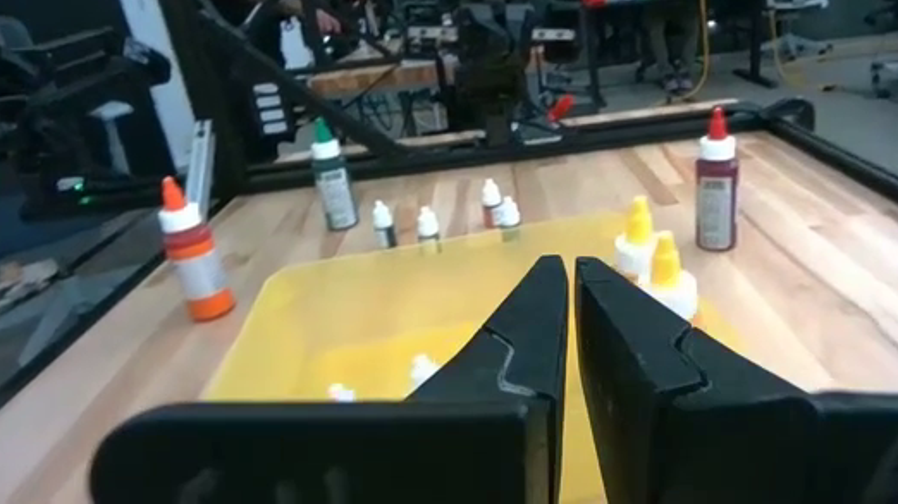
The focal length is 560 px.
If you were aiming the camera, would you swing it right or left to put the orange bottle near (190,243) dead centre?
left
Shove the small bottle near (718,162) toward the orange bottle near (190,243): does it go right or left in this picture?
left
